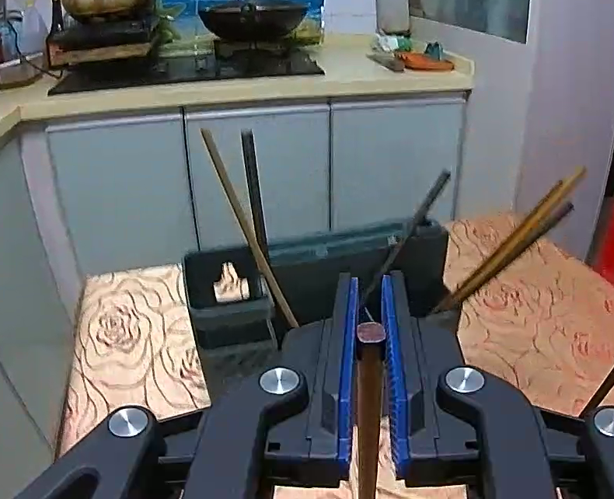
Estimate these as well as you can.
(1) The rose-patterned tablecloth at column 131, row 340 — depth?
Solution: About 51.0 cm.
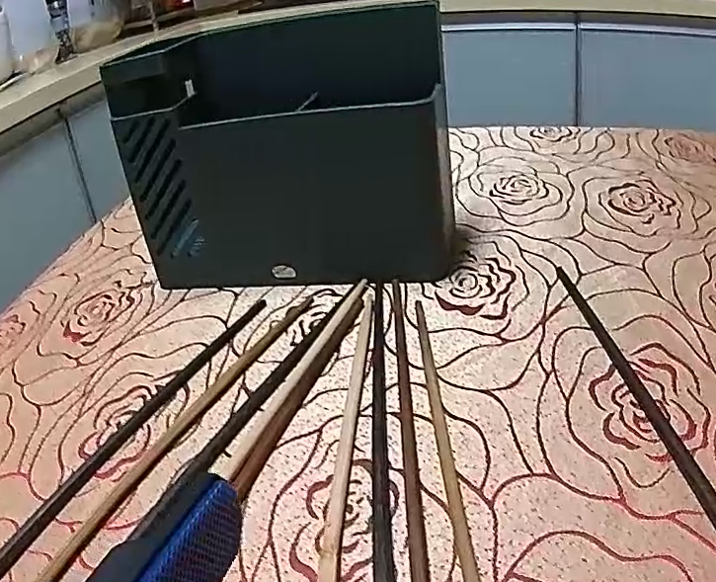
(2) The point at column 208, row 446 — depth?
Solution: About 27.9 cm.
